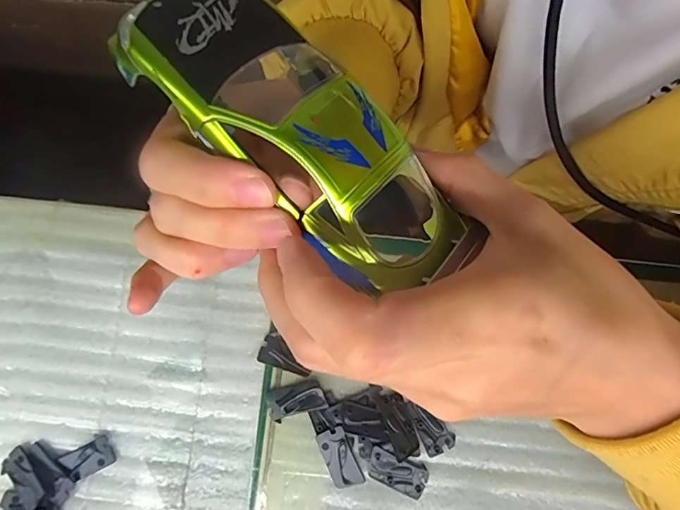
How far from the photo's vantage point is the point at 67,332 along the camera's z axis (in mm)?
274

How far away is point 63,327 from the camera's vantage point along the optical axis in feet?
0.901

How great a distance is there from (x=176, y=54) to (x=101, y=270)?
0.619 ft

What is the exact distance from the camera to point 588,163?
0.869 ft

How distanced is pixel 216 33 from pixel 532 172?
24.2 cm

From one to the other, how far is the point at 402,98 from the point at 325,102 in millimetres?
169

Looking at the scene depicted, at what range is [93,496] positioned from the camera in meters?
0.257

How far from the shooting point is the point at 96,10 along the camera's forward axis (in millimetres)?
585

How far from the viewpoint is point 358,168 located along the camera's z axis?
5.25 inches

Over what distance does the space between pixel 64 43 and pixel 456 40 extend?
0.632m

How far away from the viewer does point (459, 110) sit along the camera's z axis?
0.298 meters

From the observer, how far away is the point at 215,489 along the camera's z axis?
26.1 cm

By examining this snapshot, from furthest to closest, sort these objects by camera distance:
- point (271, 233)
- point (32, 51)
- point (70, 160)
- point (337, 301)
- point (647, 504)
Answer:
1. point (70, 160)
2. point (32, 51)
3. point (647, 504)
4. point (271, 233)
5. point (337, 301)

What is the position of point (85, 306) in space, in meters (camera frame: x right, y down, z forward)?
(-0.151, 0.030, 0.277)

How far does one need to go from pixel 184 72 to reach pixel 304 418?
19.8 cm

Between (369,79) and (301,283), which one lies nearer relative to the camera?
(301,283)

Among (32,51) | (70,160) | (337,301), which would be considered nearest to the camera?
(337,301)

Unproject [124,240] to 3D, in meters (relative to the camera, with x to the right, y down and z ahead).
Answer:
(-0.132, -0.009, 0.284)

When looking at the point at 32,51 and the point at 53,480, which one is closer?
the point at 53,480

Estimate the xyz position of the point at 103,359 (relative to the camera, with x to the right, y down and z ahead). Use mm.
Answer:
(-138, 61, 272)

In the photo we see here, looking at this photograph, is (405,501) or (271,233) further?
(405,501)

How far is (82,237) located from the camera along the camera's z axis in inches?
11.20

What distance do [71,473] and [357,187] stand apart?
242 mm
